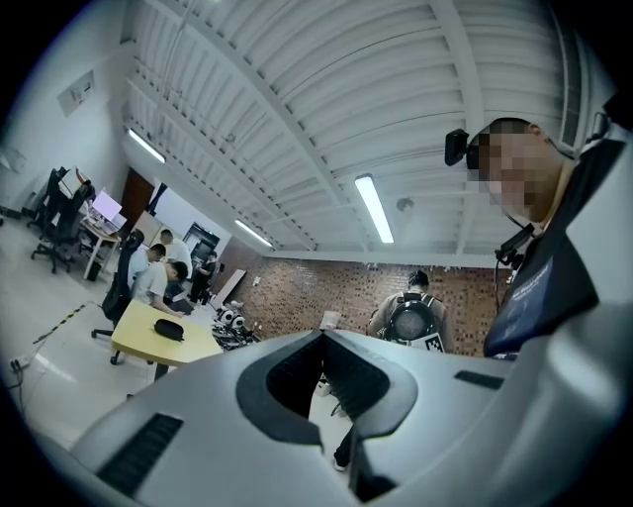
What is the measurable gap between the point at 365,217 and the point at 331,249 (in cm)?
136.3

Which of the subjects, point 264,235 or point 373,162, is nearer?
point 373,162

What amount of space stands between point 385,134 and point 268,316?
4129mm

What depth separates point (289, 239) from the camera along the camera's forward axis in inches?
165.17

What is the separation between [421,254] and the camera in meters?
2.30

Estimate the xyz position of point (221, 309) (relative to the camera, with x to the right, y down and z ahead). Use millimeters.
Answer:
(-2965, 1607, 3863)

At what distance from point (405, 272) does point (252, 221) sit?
386.6 cm

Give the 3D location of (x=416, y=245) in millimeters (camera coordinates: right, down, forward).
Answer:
(1756, -196, 2436)

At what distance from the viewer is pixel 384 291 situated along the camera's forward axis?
93.58 inches

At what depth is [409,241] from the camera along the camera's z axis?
251.9cm

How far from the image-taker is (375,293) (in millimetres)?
2446

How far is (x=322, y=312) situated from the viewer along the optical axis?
2813 millimetres

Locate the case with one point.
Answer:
[170, 330]

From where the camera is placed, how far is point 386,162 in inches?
58.73

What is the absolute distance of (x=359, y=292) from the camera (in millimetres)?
2617

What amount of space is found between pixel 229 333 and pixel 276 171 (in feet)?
10.53

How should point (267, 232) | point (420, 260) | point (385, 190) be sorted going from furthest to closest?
point (267, 232) → point (420, 260) → point (385, 190)

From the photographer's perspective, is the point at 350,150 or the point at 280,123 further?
the point at 350,150
